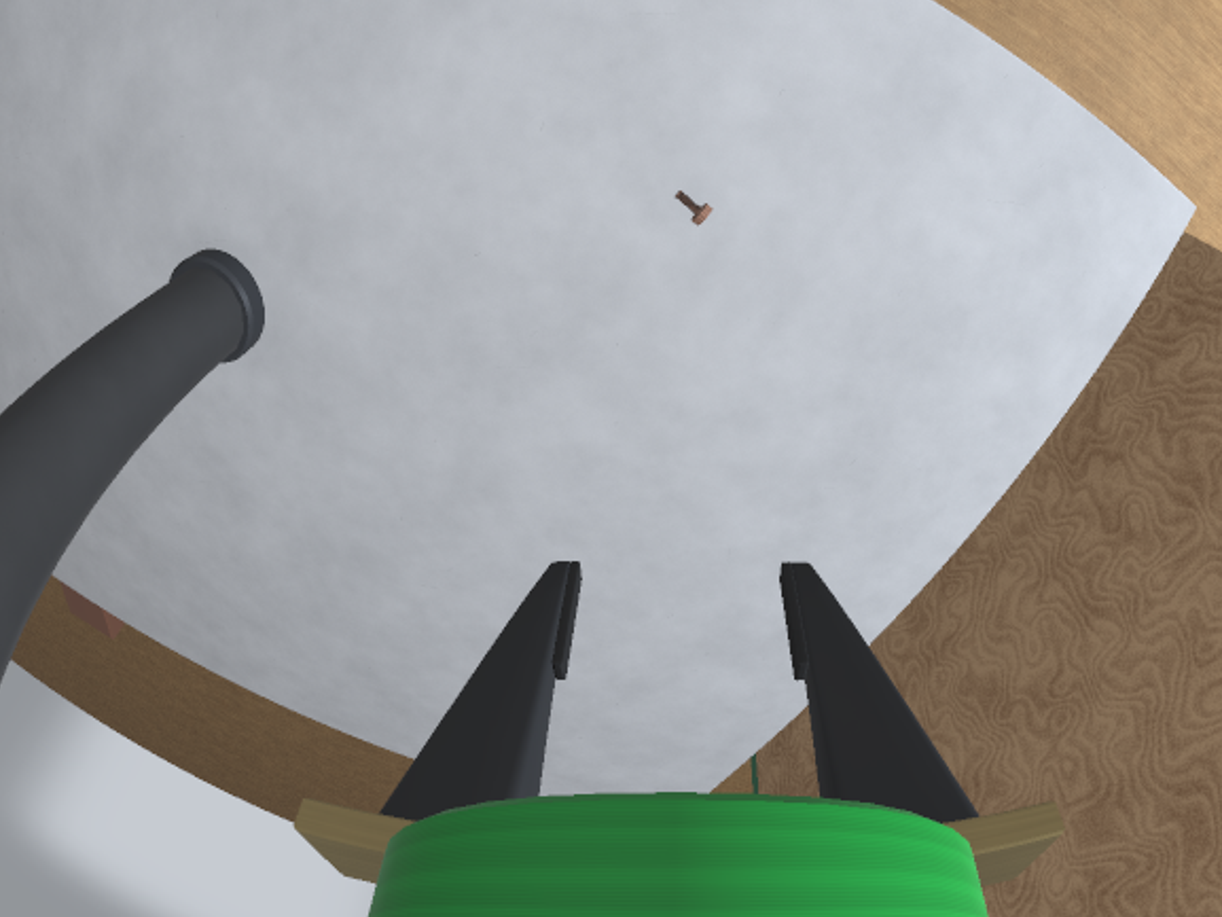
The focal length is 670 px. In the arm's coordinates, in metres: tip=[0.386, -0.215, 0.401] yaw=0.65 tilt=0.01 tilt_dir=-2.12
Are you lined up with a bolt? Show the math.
Bolt: pixel (695, 208)
Where the gripper would land: (684, 205)
Offset right in the image ≈ 0.006 m
Offset up in the image ≈ 0.000 m
Image right, in the arm's axes = (cos(yaw), sin(yaw)) = (cos(0.65), sin(0.65)) = (0.796, 0.605)
Image up, in the arm's axes = (-sin(yaw), cos(yaw)) = (-0.605, 0.796)
Move = offset right * image right + offset up * image up = 0.006 * (0.796, 0.605) + 0.000 * (-0.605, 0.796) = (0.005, 0.004) m
New position = tip + move = (0.386, -0.215) + (0.005, 0.004) = (0.391, -0.211) m
Distance to move = sqrt(0.005^2 + 0.004^2) = 0.006 m
Lined up (within 0.02 m)? 0.006 < 0.02, so yes
